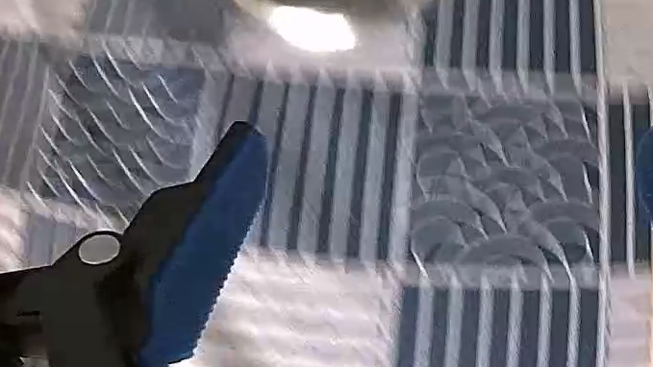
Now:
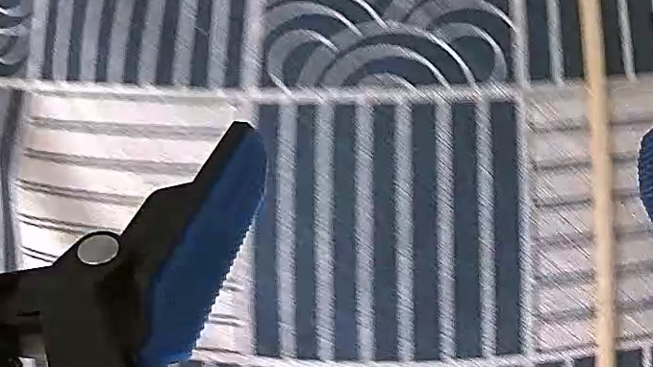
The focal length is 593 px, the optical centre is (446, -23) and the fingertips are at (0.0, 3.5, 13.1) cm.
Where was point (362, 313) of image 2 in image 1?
out of view
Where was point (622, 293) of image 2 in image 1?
out of view
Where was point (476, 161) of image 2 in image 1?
[568, 332]
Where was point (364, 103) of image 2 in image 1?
[486, 288]
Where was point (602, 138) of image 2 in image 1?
out of view
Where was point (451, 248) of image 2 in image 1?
out of view
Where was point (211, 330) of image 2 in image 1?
out of view
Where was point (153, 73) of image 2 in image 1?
[310, 246]
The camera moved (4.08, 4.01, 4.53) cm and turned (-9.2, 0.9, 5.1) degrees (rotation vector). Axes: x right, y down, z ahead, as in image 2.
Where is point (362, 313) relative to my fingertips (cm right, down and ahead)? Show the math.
In image 1: out of view, so can't triangulate
Estimated depth ≈ 13.2 cm
Right of the camera ≈ -2.2 cm
Down from the camera ≈ 8.5 cm
Offset = (right, down, depth) − fingertips = (-2.2, 8.5, 13.2) − (0.0, 3.5, 13.1) = (-2.2, 5.0, 0.1) cm
Would closing now pinch that exact spot? no
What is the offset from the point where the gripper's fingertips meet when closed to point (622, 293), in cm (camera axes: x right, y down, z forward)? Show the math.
In image 1: out of view, so can't triangulate
Estimated depth ≈ 13.5 cm
Right of the camera ≈ 4.6 cm
Down from the camera ≈ 8.3 cm
Offset = (right, down, depth) − fingertips = (4.6, 8.3, 13.5) − (0.0, 3.5, 13.1) = (4.6, 4.8, 0.4) cm
Would closing now pinch that exact spot? no
